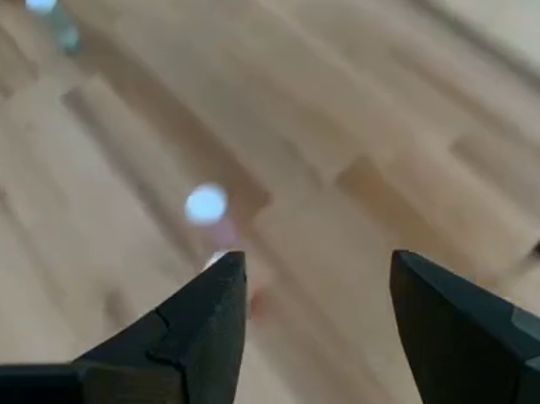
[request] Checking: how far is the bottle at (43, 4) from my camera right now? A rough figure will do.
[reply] Its depth is about 427 mm.
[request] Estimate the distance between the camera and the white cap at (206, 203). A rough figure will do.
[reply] That's 315 mm.
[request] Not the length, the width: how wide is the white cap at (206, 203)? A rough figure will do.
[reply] Around 28 mm across.
